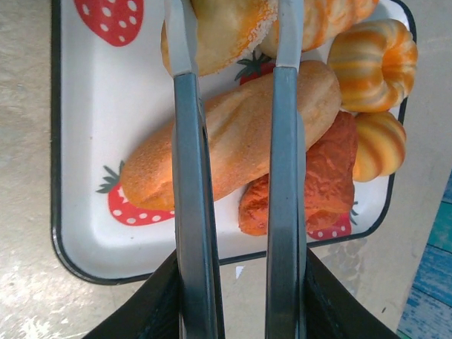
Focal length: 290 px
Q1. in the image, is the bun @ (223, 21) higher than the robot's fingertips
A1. Yes.

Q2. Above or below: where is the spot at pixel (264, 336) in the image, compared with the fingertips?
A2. The spot at pixel (264, 336) appears below the fingertips in the image.

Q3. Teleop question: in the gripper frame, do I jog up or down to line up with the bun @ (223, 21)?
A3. The gripper should go up.

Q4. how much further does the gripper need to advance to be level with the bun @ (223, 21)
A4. Roughly 7.6 centimeters.

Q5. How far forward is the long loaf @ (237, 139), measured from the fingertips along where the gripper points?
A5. About 11.0 centimeters along the axis.

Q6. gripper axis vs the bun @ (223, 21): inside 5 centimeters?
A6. No

